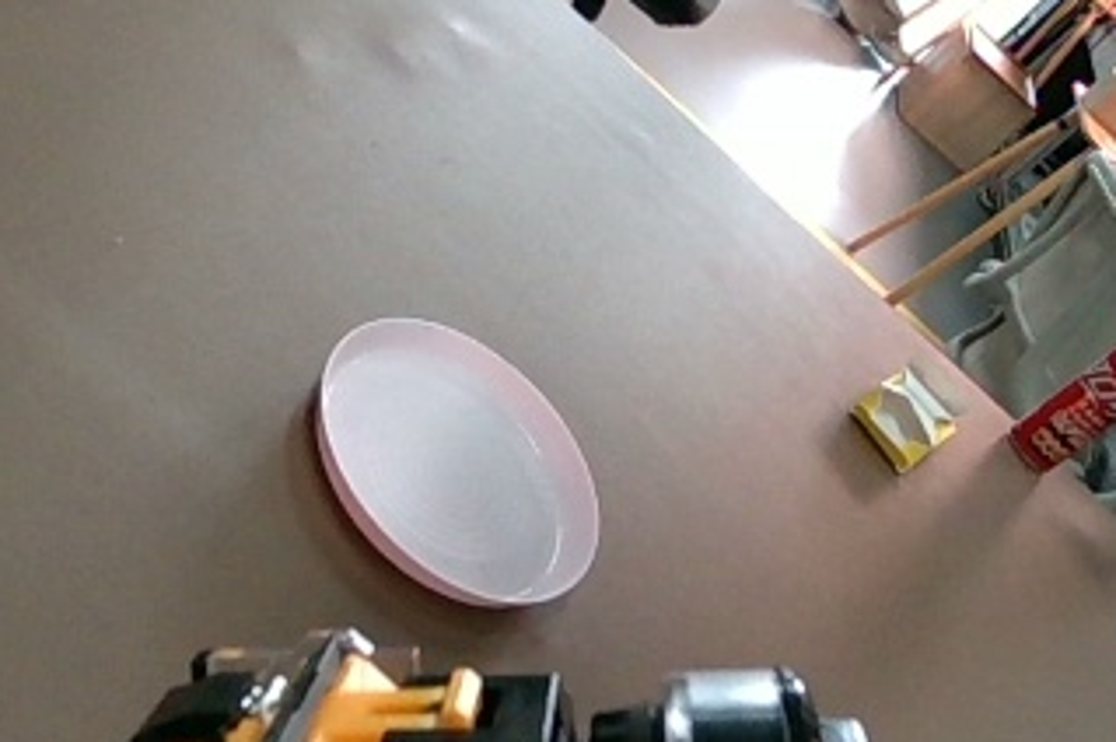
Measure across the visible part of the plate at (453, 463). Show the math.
Physical size ≈ 18.4 cm
Edge pixels: (337, 349), (572, 584)
Size in pixels = √((572 − 337)² + (584 − 349)²) = 332 px
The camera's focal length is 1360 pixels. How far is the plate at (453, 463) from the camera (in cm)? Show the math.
Distance = focal length × physical size / size in pixels = 1360 × 18.4 / 332 = 75.4 cm
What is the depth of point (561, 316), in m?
0.96
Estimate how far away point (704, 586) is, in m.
0.86
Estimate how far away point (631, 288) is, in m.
1.06
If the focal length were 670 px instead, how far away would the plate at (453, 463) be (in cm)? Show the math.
Distance = focal length × physical size / size in pixels = 670 × 18.4 / 332 = 37.1 cm
